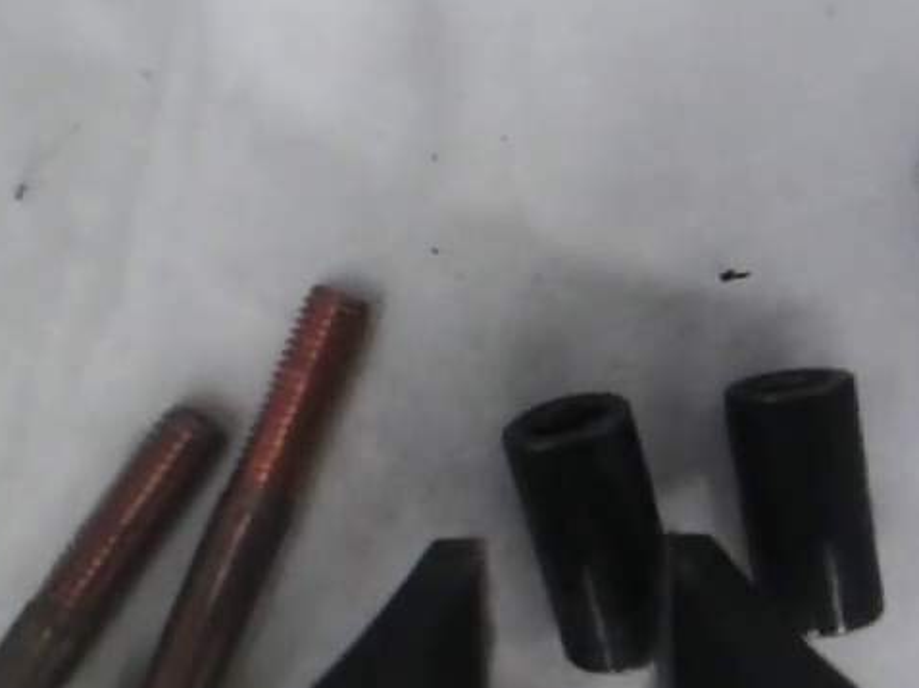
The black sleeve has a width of 0.017 m.
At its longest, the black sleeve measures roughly 0.038 m.
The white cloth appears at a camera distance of 0.137 m.
